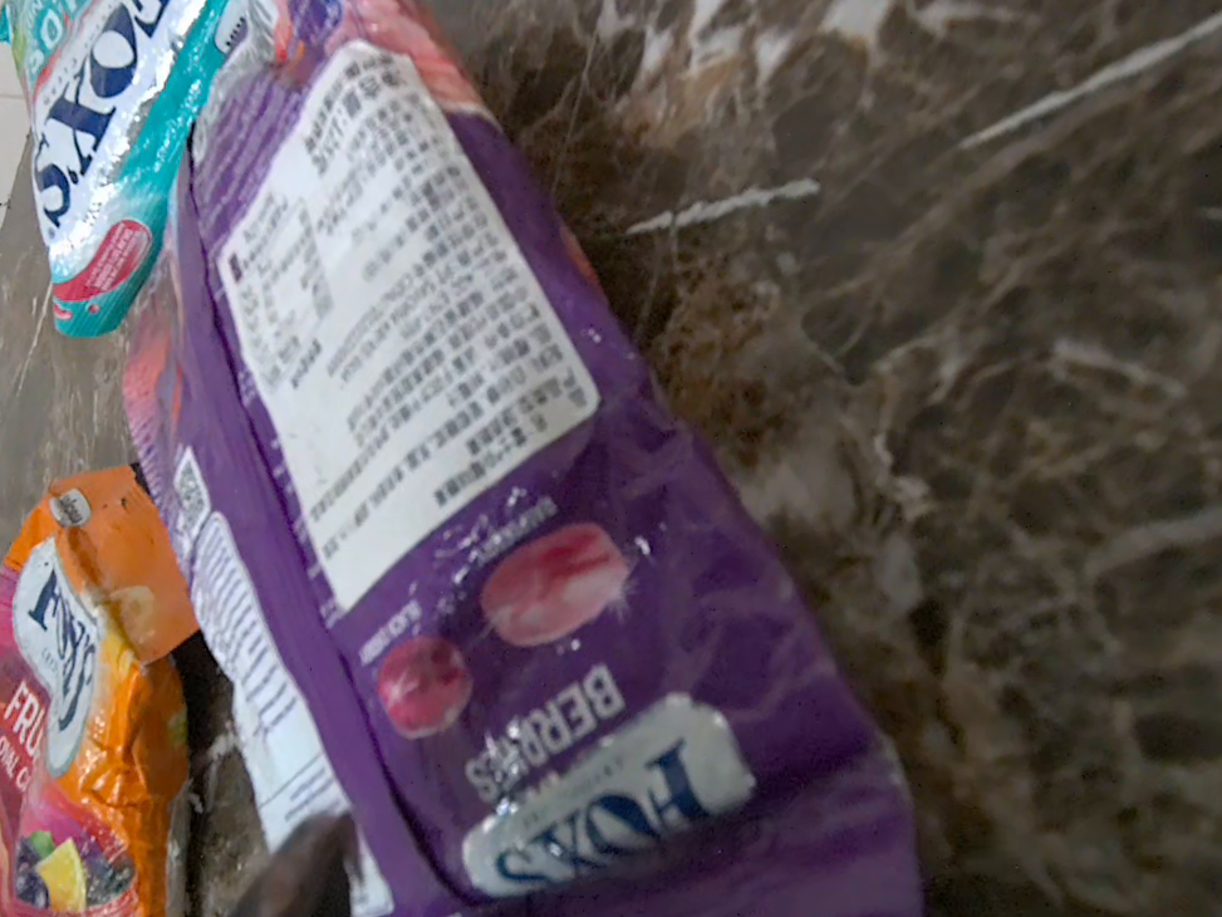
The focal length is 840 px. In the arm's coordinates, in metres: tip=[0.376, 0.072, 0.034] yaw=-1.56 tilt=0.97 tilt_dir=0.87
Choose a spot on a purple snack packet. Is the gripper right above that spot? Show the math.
Purple snack packet: pixel (506, 624)
Spot straight below the gripper: (572, 851)
Error right in the picture ≈ -0.008 m
Error up in the picture ≈ 0.023 m
Picture right, in the arm's axes = (cos(yaw), sin(yaw)) = (cos(-1.56), sin(-1.56)) = (0.011, -1.000)
Picture up, in the arm's axes = (-sin(yaw), cos(yaw)) = (1.000, 0.011)
Move = error right × picture right + error up × picture up = -0.008 × (0.011, -1.000) + 0.023 × (1.000, 0.011) = (0.023, 0.008) m
Target = tip + move = (0.376, 0.072) + (0.023, 0.008) = (0.399, 0.080) m
Length of the move = √(0.023² + 0.008²) = 0.024 m
Lined up (within 0.02 m)? 0.024 ≥ 0.02, so no
